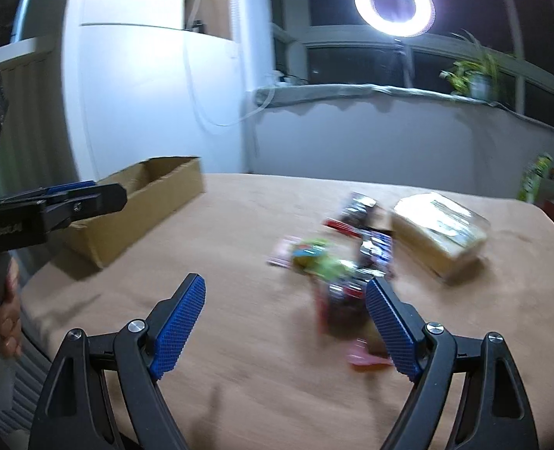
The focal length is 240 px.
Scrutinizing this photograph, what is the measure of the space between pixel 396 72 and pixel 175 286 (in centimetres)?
160.6

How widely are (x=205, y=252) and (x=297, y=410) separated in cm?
19.0

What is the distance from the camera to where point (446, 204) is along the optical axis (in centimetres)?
23.0

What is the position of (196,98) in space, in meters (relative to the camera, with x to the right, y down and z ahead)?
(-0.227, -0.350, 0.575)

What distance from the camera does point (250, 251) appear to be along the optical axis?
0.828 ft

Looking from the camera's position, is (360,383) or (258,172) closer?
(360,383)

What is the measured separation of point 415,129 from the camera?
64.2 cm

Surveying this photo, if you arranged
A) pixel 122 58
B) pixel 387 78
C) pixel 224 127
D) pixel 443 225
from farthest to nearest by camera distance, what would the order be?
1. pixel 387 78
2. pixel 224 127
3. pixel 122 58
4. pixel 443 225

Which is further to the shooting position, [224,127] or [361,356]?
[224,127]

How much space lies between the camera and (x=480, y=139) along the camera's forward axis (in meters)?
0.557

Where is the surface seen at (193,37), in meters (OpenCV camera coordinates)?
(-0.239, -0.522, 0.487)

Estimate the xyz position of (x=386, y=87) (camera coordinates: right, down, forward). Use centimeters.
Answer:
(35.2, -43.8, 61.6)

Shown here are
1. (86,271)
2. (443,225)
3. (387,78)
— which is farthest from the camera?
(387,78)

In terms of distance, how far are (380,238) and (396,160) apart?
24.41 inches

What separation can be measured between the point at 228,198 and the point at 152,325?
0.323m

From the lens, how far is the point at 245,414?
4.18 inches

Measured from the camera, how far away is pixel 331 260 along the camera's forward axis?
0.674 ft

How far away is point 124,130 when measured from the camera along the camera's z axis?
391mm

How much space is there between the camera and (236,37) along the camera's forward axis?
67.2cm

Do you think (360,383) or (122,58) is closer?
(360,383)

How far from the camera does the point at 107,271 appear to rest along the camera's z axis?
0.230 m

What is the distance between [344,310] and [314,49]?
1626 mm

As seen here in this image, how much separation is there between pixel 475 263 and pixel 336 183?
0.271m
